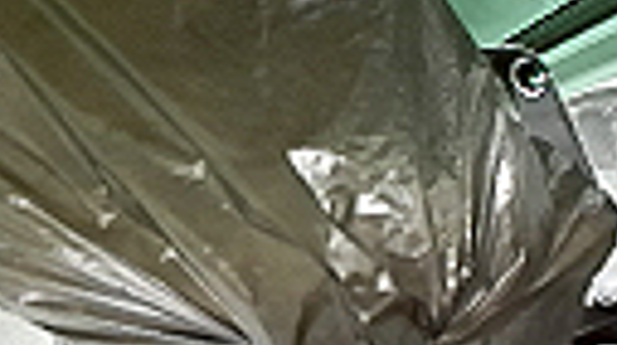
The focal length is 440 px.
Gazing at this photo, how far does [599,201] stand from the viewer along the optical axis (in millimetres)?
187

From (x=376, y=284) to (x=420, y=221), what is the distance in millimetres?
23

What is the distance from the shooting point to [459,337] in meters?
0.142

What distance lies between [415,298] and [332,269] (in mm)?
27

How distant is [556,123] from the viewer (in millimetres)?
624

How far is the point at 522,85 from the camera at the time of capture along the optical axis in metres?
0.607

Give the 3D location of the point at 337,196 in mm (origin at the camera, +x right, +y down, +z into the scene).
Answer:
(9, 7, 136)

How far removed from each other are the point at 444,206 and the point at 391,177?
2.0 cm

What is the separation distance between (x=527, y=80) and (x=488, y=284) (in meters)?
0.553

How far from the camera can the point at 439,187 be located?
0.460 ft

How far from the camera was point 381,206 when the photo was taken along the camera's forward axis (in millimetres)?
135

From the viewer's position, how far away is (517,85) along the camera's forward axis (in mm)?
598

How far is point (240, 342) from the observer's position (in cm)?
15.0

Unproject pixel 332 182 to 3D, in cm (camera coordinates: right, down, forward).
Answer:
(0.7, 0.3, 13.6)
